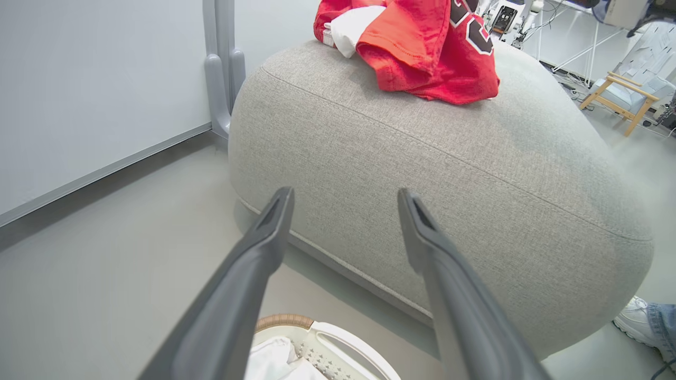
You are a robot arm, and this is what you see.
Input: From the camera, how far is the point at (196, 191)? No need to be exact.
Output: around 56 centimeters
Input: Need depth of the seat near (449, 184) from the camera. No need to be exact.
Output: around 26 centimeters
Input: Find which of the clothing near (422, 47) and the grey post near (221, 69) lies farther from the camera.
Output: the grey post
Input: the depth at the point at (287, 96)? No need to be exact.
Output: around 31 centimeters
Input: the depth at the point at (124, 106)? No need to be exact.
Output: around 44 centimeters
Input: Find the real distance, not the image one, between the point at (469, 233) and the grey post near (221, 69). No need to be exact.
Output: around 59 centimeters
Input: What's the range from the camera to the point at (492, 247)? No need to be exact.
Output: around 26 centimeters
